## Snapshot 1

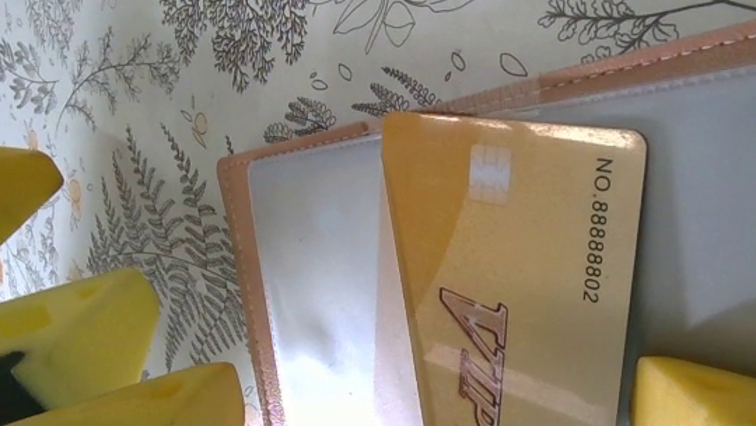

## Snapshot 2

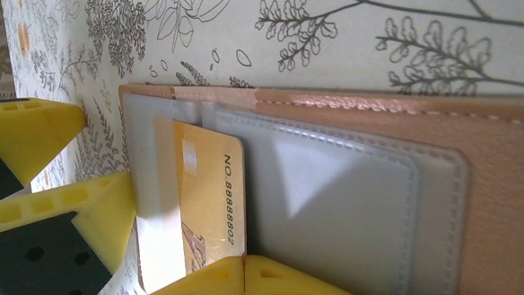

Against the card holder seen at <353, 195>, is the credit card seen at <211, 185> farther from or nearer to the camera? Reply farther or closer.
Farther

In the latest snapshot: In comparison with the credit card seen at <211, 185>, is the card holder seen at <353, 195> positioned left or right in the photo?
Right

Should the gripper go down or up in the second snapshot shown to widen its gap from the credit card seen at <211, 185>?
Down

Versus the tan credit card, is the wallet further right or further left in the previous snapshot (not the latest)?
Right

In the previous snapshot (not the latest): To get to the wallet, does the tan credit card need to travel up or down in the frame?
Up

